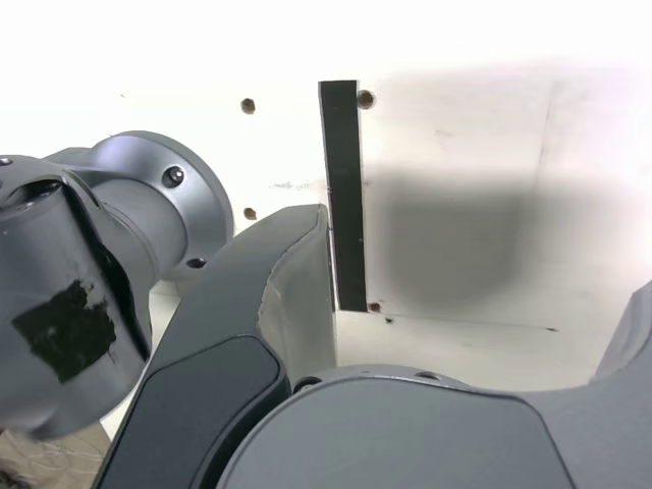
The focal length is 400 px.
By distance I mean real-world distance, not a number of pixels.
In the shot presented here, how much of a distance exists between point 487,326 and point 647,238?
9.9 centimetres

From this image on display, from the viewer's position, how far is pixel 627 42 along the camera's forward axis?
16.7cm

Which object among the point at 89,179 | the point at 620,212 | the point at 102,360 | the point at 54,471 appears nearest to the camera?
the point at 102,360

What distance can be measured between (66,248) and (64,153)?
131 millimetres

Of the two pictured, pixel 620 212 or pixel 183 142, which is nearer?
pixel 620 212

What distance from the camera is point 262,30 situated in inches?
7.74

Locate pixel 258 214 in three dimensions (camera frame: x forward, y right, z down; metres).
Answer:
(0.253, -0.041, -0.020)

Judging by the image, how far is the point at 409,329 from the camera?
0.275 metres

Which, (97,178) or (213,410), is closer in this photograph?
(213,410)

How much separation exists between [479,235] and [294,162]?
114 millimetres

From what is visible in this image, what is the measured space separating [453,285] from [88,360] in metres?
0.202

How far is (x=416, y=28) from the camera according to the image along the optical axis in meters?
0.182

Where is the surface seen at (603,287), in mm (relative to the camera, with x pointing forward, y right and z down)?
(227, 162, 25)

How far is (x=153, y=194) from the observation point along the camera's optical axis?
0.754 feet

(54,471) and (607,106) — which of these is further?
(54,471)

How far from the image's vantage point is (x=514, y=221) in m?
0.218

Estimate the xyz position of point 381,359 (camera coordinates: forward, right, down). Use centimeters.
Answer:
(29.5, 4.4, 8.5)

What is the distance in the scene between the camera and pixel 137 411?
0.065 meters

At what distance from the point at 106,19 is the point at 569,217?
269mm

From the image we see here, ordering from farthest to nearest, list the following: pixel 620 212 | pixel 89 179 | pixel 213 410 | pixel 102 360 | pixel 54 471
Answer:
pixel 54 471 → pixel 89 179 → pixel 620 212 → pixel 102 360 → pixel 213 410

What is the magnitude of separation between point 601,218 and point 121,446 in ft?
0.770

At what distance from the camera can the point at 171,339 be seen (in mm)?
76

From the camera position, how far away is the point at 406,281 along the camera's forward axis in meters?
0.255
